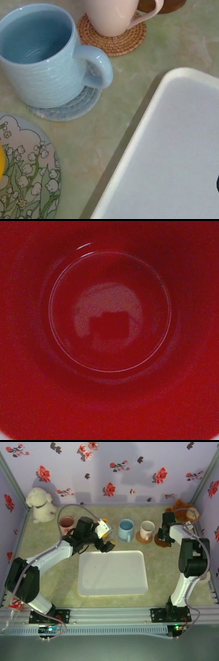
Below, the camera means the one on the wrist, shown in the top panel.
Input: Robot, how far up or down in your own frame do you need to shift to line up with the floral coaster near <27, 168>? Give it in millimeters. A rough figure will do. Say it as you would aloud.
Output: One hundred forty-one millimetres down.
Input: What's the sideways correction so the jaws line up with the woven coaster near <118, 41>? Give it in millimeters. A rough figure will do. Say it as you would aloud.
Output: Twenty-one millimetres right.
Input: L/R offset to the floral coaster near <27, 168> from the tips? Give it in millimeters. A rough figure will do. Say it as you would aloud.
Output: Eighty-five millimetres left.
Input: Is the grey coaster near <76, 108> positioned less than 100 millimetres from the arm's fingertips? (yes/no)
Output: No.
